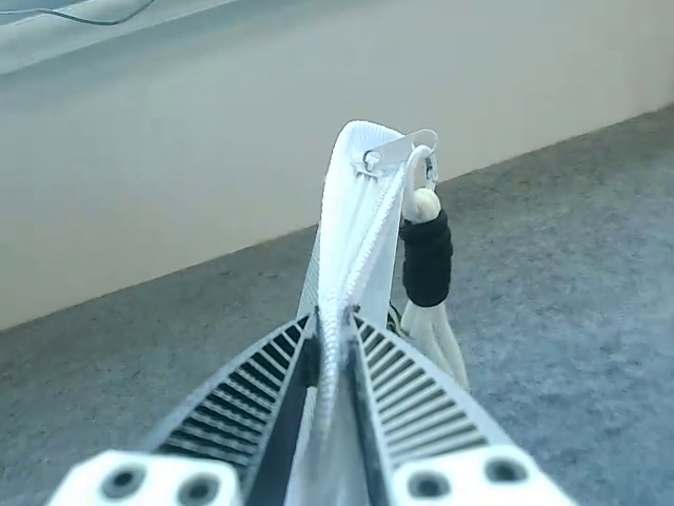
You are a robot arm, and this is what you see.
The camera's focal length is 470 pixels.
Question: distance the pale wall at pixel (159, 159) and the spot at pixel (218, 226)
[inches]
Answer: 4.4 in

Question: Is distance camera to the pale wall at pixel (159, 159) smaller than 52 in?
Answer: yes

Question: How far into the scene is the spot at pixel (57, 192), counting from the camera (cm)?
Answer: 54.0 cm

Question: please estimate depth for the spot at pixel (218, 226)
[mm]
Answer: 618 mm

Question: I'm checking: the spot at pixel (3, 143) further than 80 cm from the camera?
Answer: no

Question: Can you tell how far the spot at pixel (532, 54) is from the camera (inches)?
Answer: 22.1 in

